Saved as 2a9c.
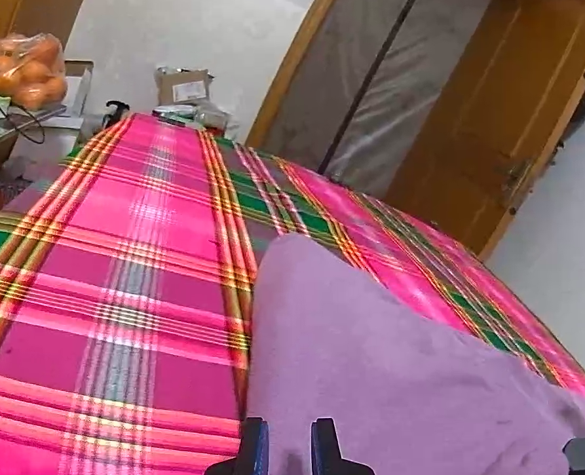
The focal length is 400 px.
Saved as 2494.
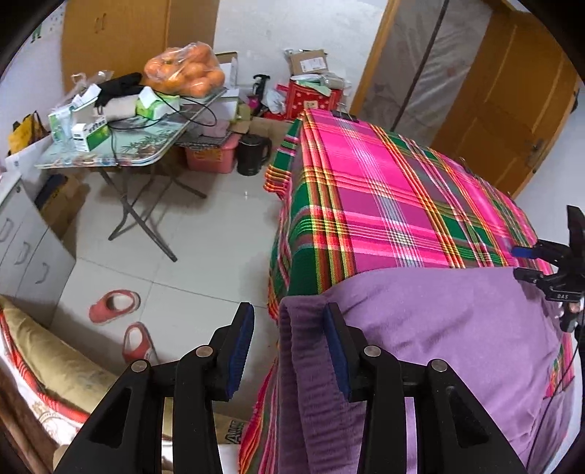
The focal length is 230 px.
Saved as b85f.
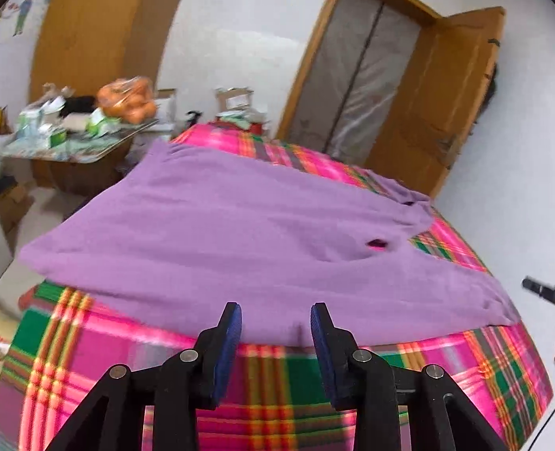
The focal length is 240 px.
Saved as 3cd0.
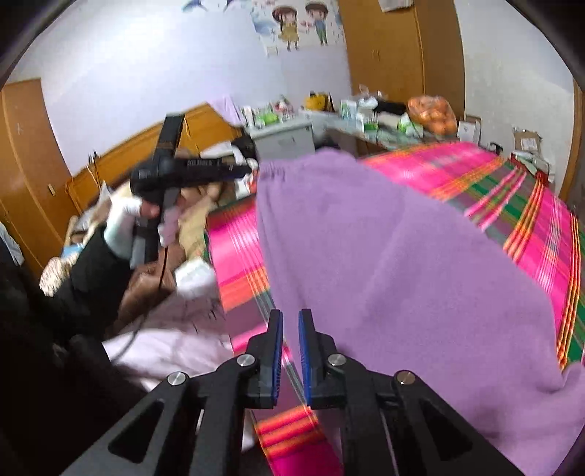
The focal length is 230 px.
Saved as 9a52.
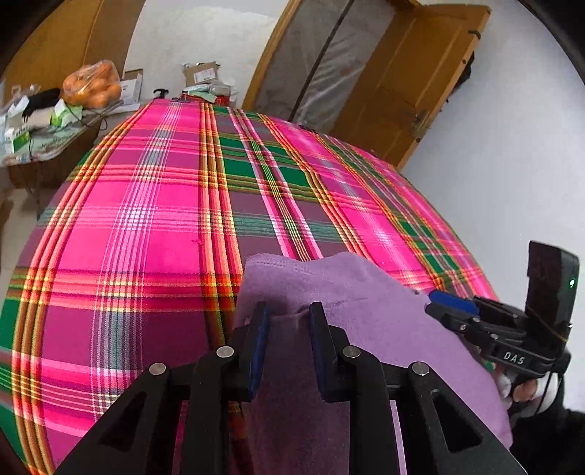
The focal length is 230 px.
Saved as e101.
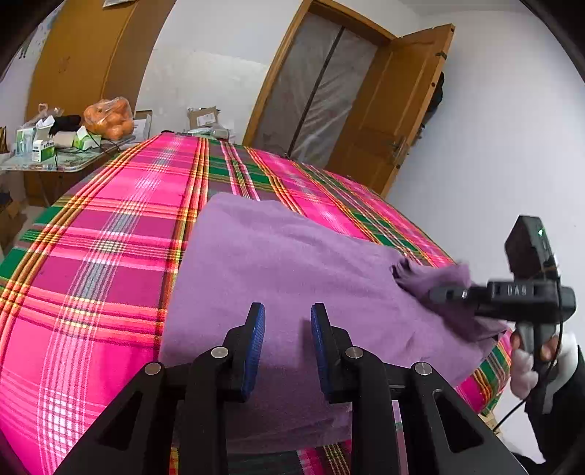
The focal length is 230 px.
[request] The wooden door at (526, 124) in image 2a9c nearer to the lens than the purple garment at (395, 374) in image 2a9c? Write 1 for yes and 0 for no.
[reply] 0
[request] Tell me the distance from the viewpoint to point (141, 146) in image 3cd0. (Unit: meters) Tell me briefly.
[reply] Its depth is about 1.14 m.
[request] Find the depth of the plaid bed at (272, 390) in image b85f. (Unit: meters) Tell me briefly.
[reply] That's 0.13 m.
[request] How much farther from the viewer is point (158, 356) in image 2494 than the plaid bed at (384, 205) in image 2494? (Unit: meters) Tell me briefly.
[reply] About 0.43 m.
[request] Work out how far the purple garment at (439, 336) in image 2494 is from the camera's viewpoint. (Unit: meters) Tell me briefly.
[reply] It's 0.13 m away.
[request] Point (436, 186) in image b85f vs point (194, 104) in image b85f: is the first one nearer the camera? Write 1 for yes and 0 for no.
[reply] 1
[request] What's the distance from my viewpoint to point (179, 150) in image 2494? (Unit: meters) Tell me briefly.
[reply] It's about 1.07 m away.
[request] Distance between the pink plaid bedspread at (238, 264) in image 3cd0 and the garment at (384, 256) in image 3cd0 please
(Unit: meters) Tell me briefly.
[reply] Somewhere around 0.15 m.
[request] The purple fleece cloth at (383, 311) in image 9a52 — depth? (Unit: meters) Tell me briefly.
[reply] Roughly 0.15 m from the viewpoint.
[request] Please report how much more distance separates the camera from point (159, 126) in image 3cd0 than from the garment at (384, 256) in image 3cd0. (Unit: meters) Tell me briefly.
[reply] 0.92 m farther.
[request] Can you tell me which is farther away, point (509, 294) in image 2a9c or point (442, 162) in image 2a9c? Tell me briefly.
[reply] I think point (442, 162) in image 2a9c.
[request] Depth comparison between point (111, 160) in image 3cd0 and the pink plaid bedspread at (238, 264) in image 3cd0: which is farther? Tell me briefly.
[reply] I think point (111, 160) in image 3cd0.
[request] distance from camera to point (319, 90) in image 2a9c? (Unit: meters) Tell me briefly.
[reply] Approximately 1.99 m.
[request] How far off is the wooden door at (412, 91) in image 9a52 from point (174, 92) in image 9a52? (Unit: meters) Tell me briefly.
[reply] Roughly 1.49 m.
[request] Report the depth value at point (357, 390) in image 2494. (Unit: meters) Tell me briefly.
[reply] Roughly 0.06 m.
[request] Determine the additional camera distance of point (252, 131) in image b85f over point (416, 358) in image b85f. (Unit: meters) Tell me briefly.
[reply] Depth difference is 1.22 m.
